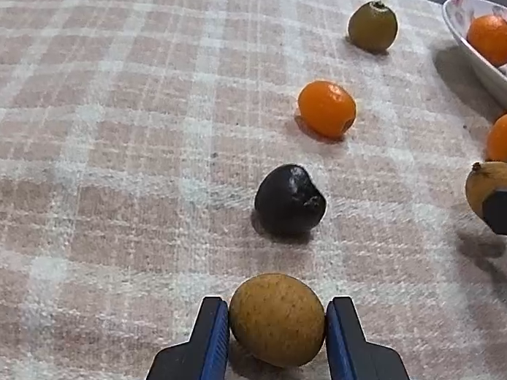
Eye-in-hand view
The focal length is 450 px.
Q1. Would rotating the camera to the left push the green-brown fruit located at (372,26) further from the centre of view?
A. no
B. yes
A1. B

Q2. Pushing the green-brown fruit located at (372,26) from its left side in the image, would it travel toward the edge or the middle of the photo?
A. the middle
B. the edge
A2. B

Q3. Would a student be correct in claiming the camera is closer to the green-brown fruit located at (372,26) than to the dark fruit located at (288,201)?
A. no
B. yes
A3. A

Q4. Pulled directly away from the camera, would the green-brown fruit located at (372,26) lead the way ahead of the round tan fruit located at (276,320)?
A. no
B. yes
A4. B

